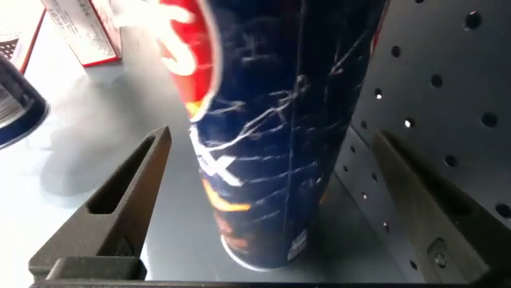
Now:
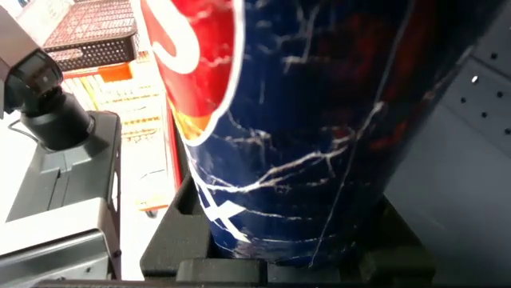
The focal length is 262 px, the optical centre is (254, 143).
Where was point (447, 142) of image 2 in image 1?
hidden
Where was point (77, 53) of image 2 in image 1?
out of view
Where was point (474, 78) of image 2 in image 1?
hidden
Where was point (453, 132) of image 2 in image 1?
hidden
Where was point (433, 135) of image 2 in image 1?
hidden
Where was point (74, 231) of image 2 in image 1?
out of view
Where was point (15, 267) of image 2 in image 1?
out of view
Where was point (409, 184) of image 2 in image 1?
hidden
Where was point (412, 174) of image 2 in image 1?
hidden
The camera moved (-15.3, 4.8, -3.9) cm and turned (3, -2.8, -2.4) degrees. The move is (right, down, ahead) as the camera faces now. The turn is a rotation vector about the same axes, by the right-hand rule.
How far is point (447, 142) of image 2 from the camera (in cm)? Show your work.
Match in image 1: hidden, so can't triangulate
Estimated depth ≈ 25.6 cm
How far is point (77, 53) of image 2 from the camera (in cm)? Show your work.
Match in image 1: out of view, so can't triangulate
Estimated depth ≈ 60.9 cm
